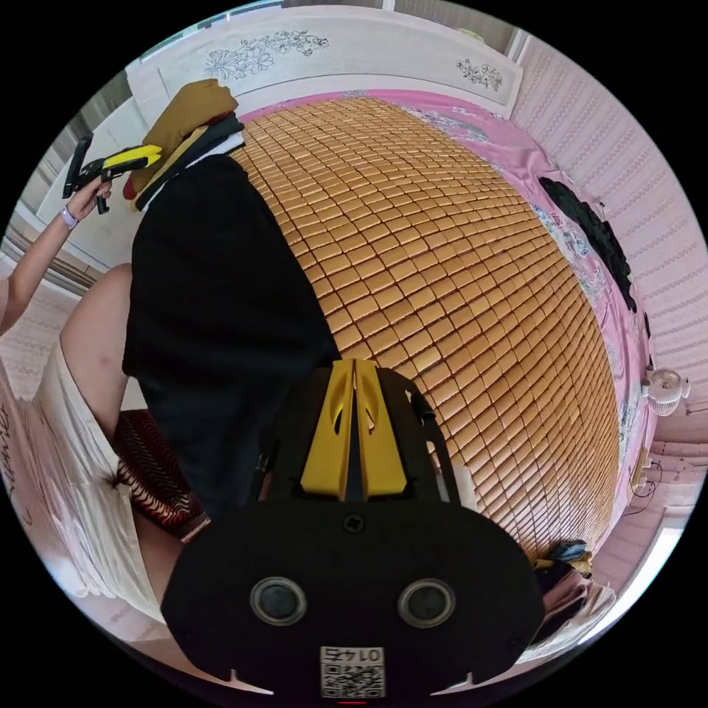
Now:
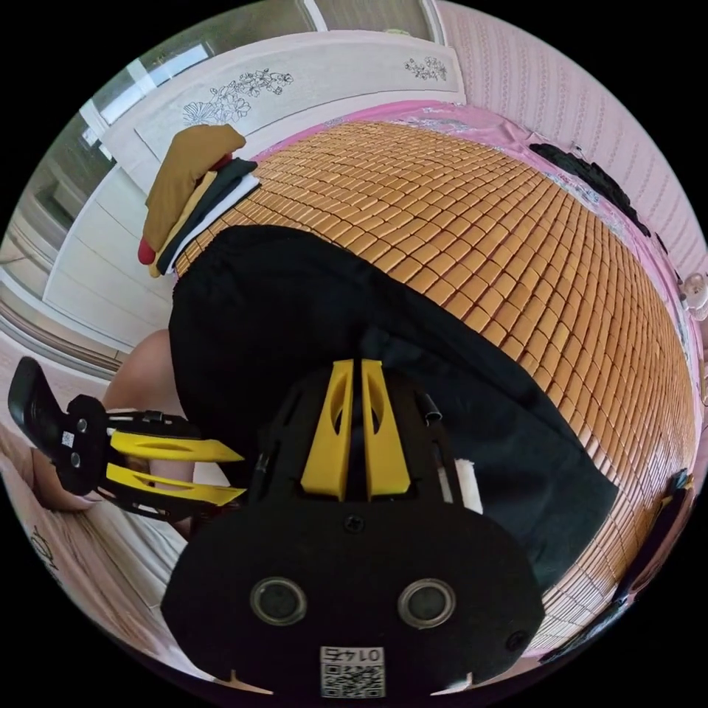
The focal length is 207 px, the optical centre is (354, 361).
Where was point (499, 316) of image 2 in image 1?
[363, 324]
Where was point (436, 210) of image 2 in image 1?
[365, 212]
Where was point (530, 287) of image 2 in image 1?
[416, 306]
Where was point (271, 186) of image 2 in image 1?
[251, 148]
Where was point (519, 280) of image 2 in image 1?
[407, 297]
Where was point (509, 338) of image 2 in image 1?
[363, 345]
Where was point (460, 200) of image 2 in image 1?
[397, 207]
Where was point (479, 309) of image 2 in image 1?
[345, 313]
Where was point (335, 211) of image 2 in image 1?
[280, 193]
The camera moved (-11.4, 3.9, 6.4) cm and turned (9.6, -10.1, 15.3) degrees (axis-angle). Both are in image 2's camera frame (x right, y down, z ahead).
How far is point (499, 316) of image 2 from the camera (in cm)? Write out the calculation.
Match in image 1: (363, 324)
Lens distortion: too large to triangulate
Depth by eye ≈ 19.8 cm
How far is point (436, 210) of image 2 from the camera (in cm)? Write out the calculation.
Match in image 1: (365, 212)
Lens distortion: too large to triangulate
Depth by eye ≈ 25.8 cm
